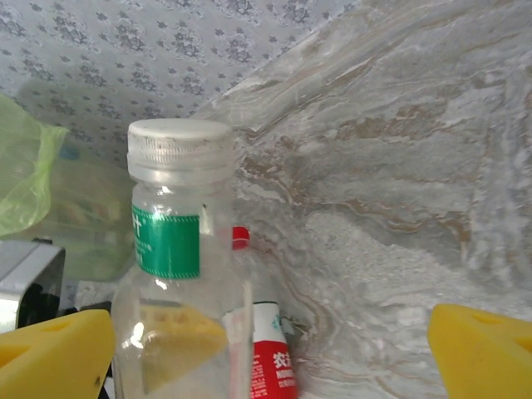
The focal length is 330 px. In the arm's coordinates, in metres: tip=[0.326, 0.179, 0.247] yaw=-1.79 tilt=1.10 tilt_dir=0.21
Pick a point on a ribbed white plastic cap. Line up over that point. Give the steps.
Ribbed white plastic cap: at (179, 143)
Going straight down, the gripper lands at: (457, 352)
Offset right in the image: about -0.016 m
Offset up in the image: about 0.056 m
Image right, in the arm's axes = (cos(yaw), sin(yaw)) = (cos(-1.79), sin(-1.79)) = (-0.217, -0.976)
Image up, in the arm's axes = (-sin(yaw), cos(yaw)) = (0.976, -0.217)
Move = offset right * image right + offset up * image up = -0.016 * (-0.217, -0.976) + 0.056 * (0.976, -0.217) = (0.058, 0.003) m
Target = tip + move = (0.326, 0.179) + (0.058, 0.003) = (0.384, 0.182) m
Length of the move = sqrt(0.058^2 + 0.003^2) = 0.058 m
Lined up already (within 0.02 m)? 0.058 >= 0.02, so no
